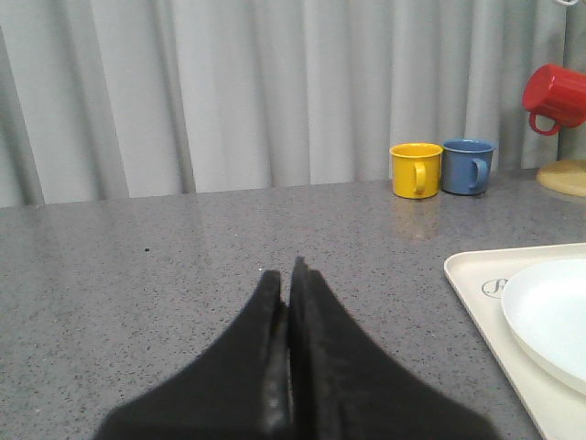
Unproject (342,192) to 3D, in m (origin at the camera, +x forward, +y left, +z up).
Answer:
(0.727, -0.080, 0.011)

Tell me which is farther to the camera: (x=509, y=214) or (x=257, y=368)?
(x=509, y=214)

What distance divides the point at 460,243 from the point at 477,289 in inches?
4.14

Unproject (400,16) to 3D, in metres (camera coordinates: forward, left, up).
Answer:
(0.672, -0.159, 0.272)

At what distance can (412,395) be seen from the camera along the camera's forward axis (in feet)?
0.212

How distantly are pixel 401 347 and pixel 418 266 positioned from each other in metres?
0.139

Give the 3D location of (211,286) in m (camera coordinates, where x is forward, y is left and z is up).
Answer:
(0.485, 0.088, -0.094)

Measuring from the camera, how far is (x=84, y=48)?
2.325 feet

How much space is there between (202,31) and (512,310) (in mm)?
558

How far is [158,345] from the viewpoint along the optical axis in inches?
15.69

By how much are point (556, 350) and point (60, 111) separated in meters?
0.733

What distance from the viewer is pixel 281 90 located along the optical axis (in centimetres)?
72.4

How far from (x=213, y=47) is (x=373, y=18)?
24.6 centimetres

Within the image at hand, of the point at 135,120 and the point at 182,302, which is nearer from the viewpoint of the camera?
the point at 182,302

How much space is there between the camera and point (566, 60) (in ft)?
2.346

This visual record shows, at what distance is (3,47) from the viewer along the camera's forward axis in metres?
0.699

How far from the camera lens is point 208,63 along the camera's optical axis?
0.696 metres

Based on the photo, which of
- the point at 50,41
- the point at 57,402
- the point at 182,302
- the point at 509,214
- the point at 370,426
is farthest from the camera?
the point at 50,41

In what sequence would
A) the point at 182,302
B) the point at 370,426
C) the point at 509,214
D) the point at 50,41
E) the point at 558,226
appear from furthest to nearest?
the point at 50,41
the point at 509,214
the point at 558,226
the point at 182,302
the point at 370,426

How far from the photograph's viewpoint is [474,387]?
327mm

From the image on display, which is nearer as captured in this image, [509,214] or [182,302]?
[182,302]

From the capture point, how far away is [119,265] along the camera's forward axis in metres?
0.549

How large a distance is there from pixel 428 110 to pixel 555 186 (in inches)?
8.49
